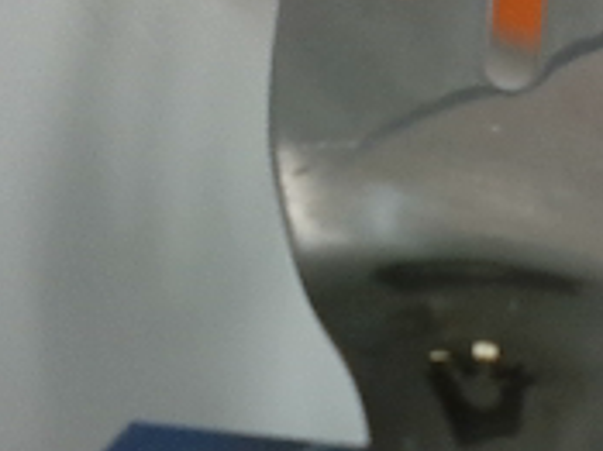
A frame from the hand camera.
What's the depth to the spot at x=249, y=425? 16.2 cm.
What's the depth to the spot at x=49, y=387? 16.0 cm.
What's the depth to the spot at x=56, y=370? 16.1 cm.
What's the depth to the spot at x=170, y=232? 17.0 cm.
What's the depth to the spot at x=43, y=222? 16.8 cm.
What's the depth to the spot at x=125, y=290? 16.6 cm.
